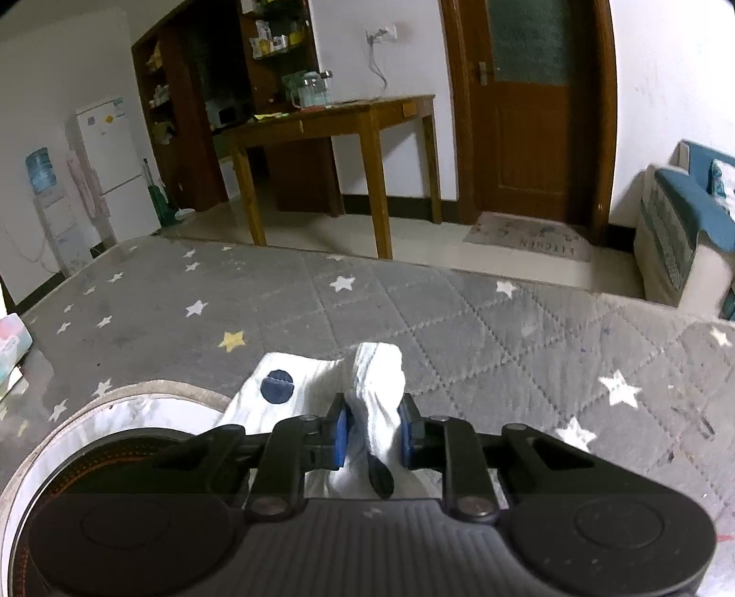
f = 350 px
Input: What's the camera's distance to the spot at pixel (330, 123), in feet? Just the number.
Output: 4.0
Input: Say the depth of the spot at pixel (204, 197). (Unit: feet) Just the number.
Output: 10.4
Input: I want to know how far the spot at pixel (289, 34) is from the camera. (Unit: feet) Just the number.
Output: 6.3
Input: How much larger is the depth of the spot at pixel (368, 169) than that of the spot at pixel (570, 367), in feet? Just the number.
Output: 3.5
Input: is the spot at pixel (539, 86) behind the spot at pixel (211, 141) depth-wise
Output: No.
